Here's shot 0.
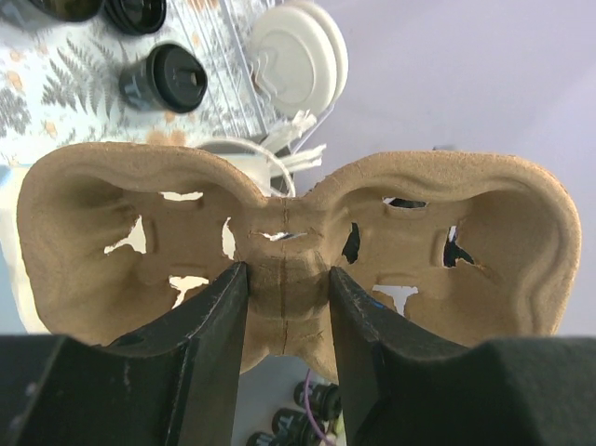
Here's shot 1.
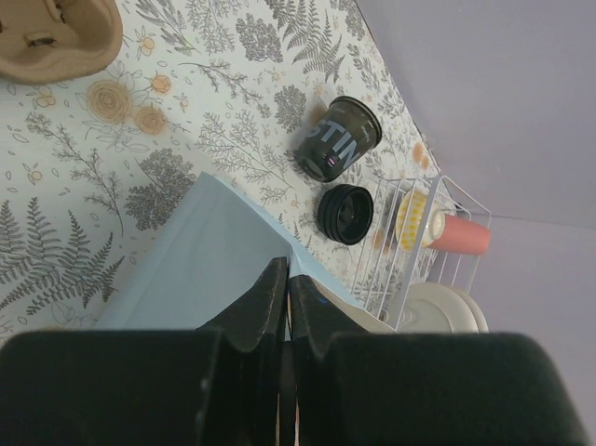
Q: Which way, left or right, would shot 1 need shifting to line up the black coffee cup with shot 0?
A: Left
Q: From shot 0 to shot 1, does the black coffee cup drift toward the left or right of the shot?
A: Right
